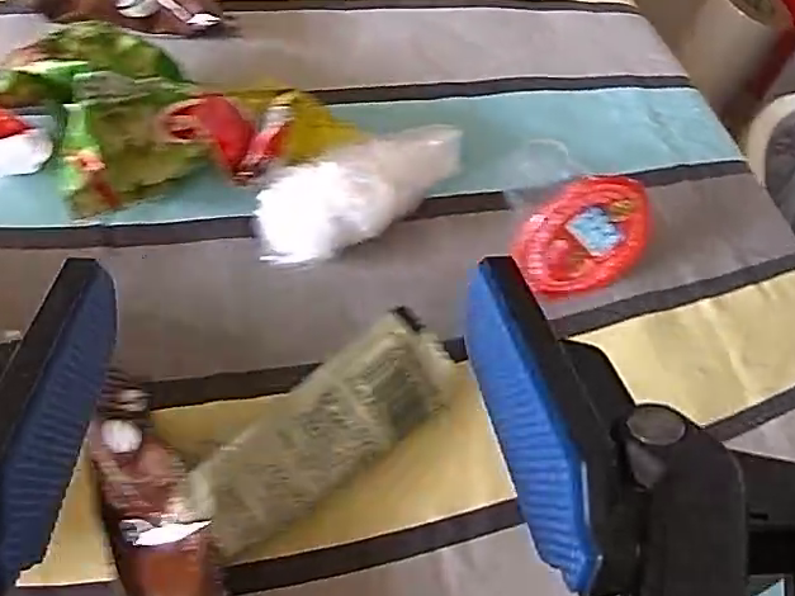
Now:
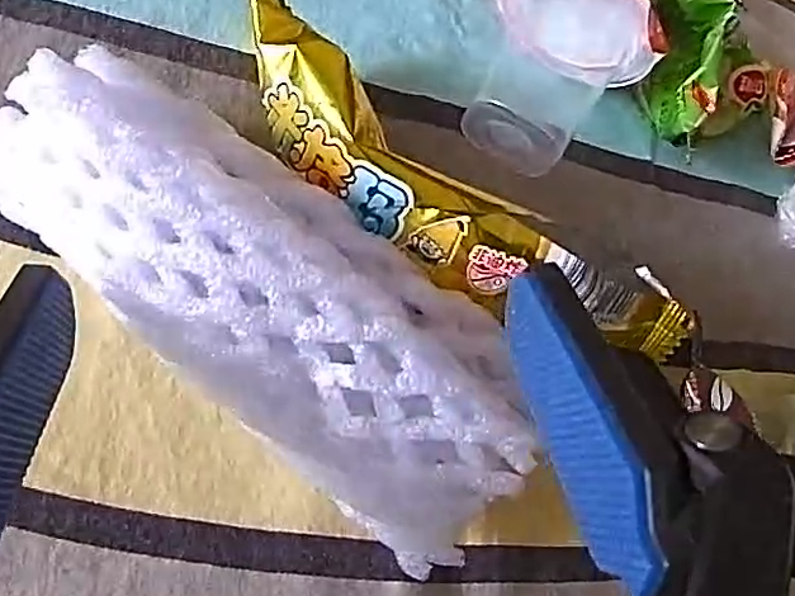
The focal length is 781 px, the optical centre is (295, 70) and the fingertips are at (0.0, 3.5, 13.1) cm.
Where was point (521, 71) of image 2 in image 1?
out of view
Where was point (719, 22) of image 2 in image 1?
[76, 88]
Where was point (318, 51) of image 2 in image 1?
out of view
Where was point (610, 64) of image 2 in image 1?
[10, 155]
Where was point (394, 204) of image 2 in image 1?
out of view
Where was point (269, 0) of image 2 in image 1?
out of view
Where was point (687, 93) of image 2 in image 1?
[70, 160]
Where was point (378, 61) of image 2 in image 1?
out of view
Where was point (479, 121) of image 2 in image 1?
out of view
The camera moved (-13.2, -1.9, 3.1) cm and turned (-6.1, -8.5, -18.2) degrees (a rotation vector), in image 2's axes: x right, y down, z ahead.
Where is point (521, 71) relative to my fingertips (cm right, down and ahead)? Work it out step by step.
In image 1: out of view, so can't triangulate
Depth ≈ 19.5 cm
Right of the camera ≈ 5.8 cm
Down from the camera ≈ 0.0 cm
Offset = (right, down, depth) − fingertips = (5.8, 0.0, 19.5) − (0.0, 3.5, 13.1) = (5.8, -3.5, 6.4) cm
Between the fingers? no
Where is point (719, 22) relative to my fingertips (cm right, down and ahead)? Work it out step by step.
In image 1: (76, 88)
Lens distortion: too large to triangulate
Depth ≈ 18.1 cm
Right of the camera ≈ 11.0 cm
Down from the camera ≈ -1.2 cm
Offset = (right, down, depth) − fingertips = (11.0, -1.2, 18.1) − (0.0, 3.5, 13.1) = (11.0, -4.7, 5.0) cm
Between the fingers? no
